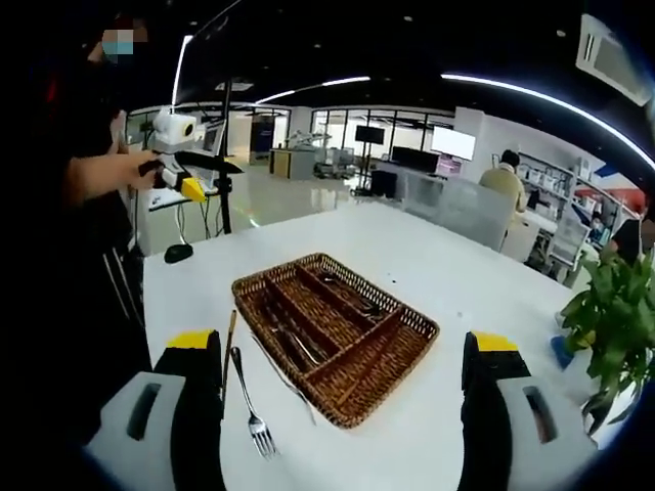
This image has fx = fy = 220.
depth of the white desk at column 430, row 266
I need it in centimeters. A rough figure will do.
65cm
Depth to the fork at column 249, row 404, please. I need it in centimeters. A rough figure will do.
22cm
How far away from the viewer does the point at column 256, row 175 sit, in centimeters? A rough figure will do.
552cm
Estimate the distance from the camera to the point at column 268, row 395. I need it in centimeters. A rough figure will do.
25cm
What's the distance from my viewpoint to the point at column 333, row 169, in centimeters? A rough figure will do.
590cm
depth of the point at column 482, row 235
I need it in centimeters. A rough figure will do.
99cm
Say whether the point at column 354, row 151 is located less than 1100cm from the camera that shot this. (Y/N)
Y
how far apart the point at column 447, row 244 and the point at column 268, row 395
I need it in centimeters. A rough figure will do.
83cm
